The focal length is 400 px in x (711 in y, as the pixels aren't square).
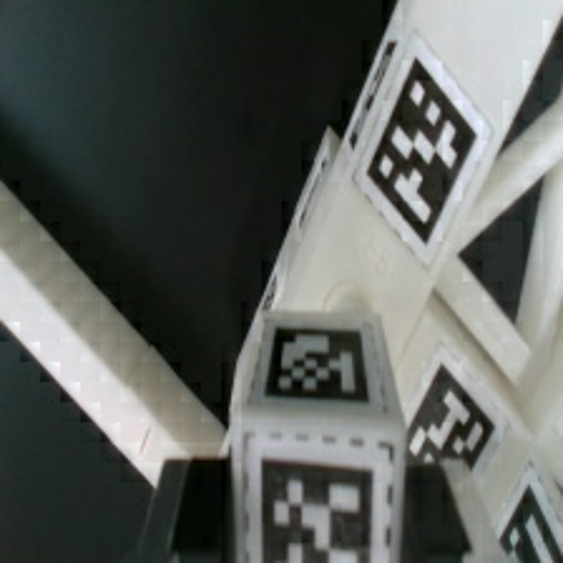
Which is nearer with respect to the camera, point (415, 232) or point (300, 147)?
point (415, 232)

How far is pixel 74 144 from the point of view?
0.725ft

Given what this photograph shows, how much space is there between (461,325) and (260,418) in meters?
0.078

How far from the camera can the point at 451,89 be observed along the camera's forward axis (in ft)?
0.327

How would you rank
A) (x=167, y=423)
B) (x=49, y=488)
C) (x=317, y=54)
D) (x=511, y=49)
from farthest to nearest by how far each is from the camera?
(x=49, y=488)
(x=167, y=423)
(x=317, y=54)
(x=511, y=49)

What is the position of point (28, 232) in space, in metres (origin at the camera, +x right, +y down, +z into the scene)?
(-0.144, -0.014, 0.224)

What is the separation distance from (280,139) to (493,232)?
0.118 m

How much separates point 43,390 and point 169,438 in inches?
3.70

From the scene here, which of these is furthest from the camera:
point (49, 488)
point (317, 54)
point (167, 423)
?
point (49, 488)

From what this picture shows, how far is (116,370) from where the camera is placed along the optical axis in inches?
8.58

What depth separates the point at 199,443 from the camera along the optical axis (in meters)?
0.228

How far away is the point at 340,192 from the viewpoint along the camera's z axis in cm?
10.7

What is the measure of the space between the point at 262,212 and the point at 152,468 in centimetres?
10.1

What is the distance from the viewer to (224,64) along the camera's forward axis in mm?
205

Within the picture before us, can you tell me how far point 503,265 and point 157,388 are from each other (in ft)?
0.645

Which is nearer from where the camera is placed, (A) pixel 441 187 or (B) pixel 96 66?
(A) pixel 441 187

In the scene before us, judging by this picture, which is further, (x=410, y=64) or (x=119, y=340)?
(x=119, y=340)

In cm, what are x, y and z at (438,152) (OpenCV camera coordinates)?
(4.0, -1.8, 10.3)

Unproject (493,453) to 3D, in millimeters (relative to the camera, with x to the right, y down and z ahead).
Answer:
(62, 30, 119)

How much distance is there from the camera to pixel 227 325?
23.1cm

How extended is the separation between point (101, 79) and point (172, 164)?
0.044 metres

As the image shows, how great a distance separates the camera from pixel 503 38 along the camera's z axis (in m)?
0.096

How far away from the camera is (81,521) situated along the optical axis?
26.6cm
